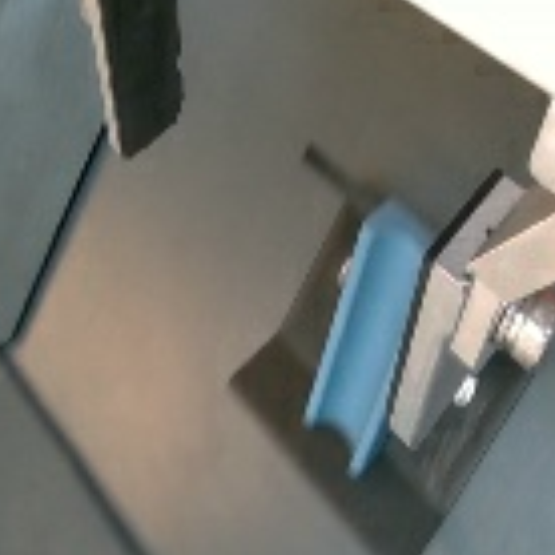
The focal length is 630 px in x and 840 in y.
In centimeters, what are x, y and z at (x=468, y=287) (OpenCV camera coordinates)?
(3.2, 0.1, 10.7)

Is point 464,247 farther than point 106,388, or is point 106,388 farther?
point 106,388

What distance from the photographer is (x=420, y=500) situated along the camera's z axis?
12.67 inches

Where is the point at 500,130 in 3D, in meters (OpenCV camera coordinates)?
(0.112, -0.055, 0.332)

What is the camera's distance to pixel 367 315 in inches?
11.62

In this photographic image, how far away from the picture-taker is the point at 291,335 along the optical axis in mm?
361

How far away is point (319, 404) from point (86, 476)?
19.1 centimetres

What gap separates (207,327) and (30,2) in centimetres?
19.1

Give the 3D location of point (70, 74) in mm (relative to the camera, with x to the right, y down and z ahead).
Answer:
(-136, -100, 416)

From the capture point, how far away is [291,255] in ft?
1.22

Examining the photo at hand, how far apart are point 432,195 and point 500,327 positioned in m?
0.24

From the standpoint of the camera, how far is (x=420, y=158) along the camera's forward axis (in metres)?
0.35

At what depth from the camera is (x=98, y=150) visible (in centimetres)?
43.8

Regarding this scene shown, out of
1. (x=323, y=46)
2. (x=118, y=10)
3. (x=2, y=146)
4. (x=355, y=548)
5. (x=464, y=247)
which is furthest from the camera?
(x=2, y=146)

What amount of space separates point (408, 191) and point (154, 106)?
0.22 metres

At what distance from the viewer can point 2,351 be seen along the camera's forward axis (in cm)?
46.3

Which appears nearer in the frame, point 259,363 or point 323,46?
point 259,363

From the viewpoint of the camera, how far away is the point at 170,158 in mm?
413

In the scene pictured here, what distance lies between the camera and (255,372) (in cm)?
34.7

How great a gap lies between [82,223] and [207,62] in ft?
0.40

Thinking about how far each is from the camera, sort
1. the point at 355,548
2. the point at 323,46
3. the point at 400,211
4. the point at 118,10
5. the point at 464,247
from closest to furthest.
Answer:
1. the point at 464,247
2. the point at 118,10
3. the point at 400,211
4. the point at 355,548
5. the point at 323,46

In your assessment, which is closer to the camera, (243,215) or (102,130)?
(243,215)

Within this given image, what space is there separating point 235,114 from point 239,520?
0.614ft
